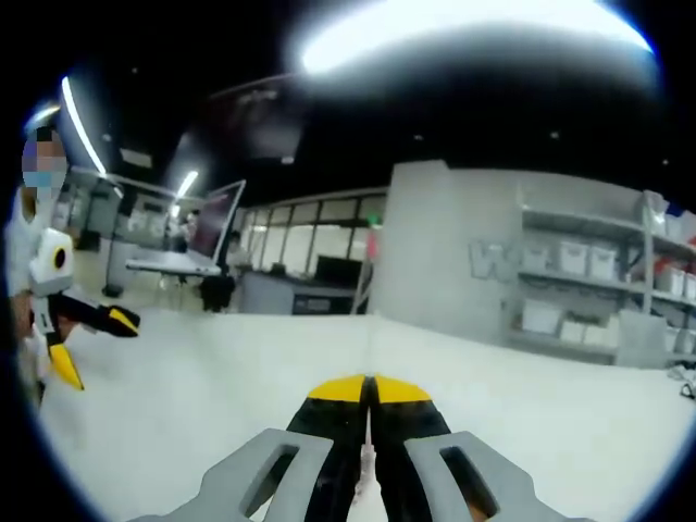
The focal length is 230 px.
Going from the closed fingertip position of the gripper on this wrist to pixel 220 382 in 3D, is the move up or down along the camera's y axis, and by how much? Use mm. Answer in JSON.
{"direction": "down", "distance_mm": 110}

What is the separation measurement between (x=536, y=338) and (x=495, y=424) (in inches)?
76.95

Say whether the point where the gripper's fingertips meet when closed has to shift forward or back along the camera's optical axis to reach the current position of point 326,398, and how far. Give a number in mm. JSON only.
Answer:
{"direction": "back", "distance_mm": 47}

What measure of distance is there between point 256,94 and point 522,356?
4.493 feet

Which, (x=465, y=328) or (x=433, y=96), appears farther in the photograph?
(x=465, y=328)

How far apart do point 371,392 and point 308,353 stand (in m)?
0.425

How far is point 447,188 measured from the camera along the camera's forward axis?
2.749m

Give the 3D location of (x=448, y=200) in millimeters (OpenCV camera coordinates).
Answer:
(1094, -886, 2733)

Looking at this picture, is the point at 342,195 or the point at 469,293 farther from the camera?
the point at 342,195

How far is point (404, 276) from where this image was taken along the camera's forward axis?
2928 mm

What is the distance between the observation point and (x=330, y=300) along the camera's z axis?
8.373 feet

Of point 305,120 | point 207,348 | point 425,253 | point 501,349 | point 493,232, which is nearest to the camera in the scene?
point 207,348

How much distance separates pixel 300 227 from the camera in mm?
4684

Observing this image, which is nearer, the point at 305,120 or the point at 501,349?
the point at 305,120

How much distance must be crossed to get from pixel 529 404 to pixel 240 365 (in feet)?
1.841

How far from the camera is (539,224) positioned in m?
1.836

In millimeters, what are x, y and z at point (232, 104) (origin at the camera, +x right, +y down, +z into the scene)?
(-451, -566, 543)

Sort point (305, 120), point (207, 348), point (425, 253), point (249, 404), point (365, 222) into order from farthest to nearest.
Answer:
point (365, 222)
point (425, 253)
point (305, 120)
point (207, 348)
point (249, 404)

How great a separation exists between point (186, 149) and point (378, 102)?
7.225 feet

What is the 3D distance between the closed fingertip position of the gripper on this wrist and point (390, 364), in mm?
433

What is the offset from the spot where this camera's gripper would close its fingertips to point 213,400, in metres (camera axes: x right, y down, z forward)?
(-0.202, 0.112, 0.085)

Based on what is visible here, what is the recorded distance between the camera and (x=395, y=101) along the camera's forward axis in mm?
2008

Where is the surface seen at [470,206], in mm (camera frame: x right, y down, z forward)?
(1334, -792, 2586)

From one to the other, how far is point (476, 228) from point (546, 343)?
1.562 m

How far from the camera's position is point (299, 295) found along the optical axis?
2.217m

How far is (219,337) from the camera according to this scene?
1.392 feet

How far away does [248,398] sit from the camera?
0.250 meters
